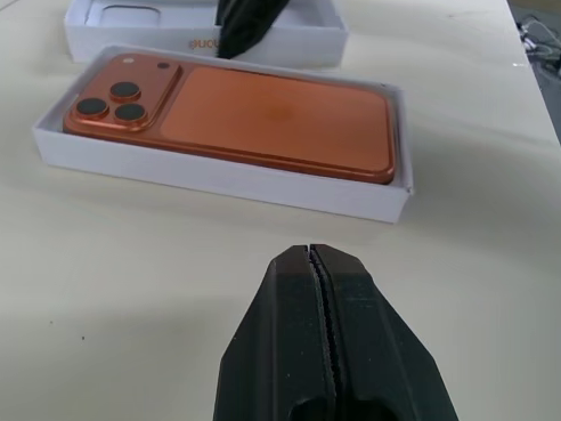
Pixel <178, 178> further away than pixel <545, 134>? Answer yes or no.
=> no
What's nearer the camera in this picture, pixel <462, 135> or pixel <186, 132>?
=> pixel <186, 132>
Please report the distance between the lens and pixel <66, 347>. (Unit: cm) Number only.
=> 15.0
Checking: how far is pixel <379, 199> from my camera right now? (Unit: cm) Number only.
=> 20.3
